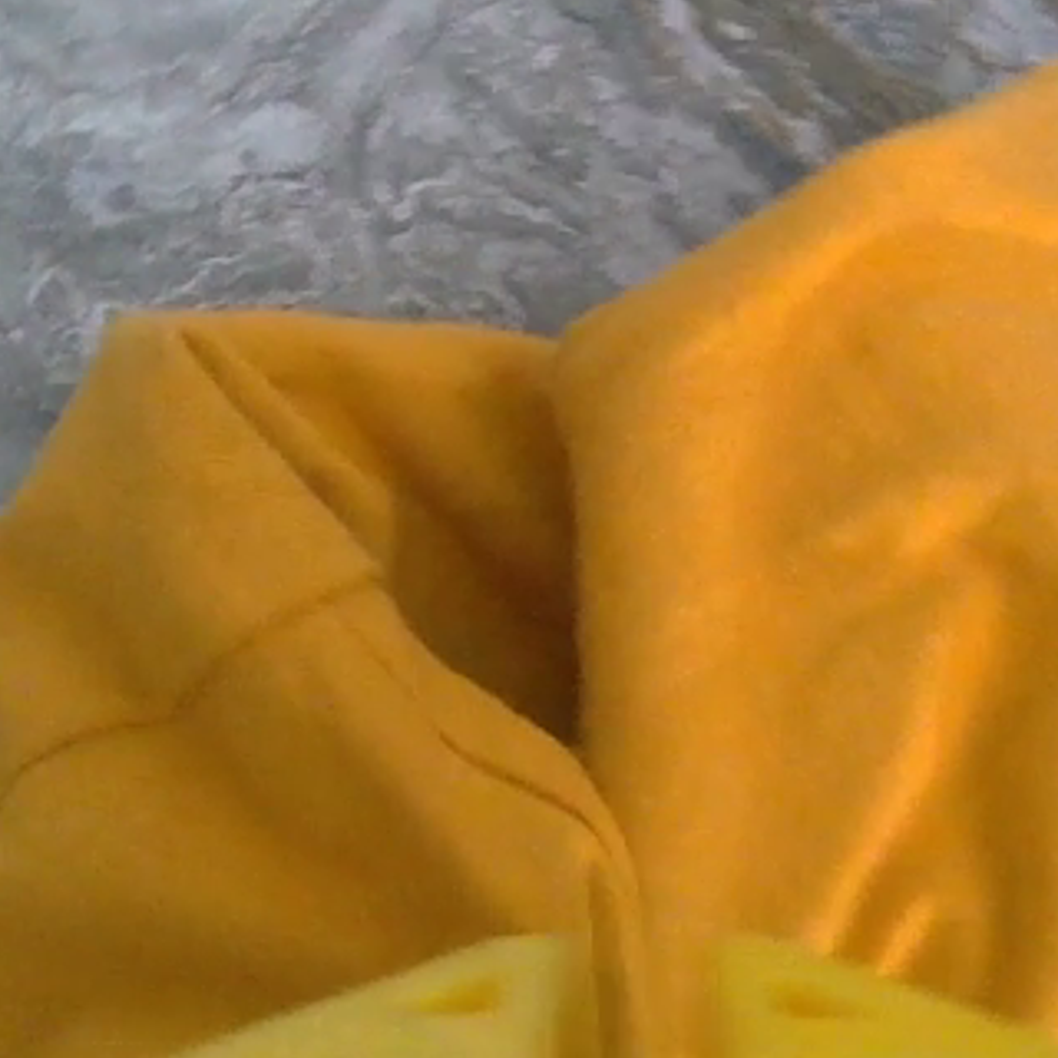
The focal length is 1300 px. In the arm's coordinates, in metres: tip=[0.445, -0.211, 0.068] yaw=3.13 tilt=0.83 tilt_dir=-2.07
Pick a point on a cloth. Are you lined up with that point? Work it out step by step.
Cloth: at (1033, 454)
Going straight down, the gripper lands at: (572, 993)
Gap right in the image ≈ 0.047 m
Gap up in the image ≈ 0.050 m
Image right, in the arm's axes = (cos(yaw), sin(yaw)) = (cos(3.13), sin(3.13)) = (-1.000, 0.012)
Image up, in the arm's axes = (-sin(yaw), cos(yaw)) = (-0.012, -1.000)
Move = gap right * image right + gap up * image up = 0.047 * (-1.000, 0.012) + 0.050 * (-0.012, -1.000) = (-0.048, -0.049) m
New position = tip + move = (0.445, -0.211) + (-0.048, -0.049) = (0.397, -0.260) m
Distance to move = sqrt((-0.048)^2 + (-0.049)^2) = 0.069 m
Lined up (within 0.02 m)? 0.069 >= 0.02, so no
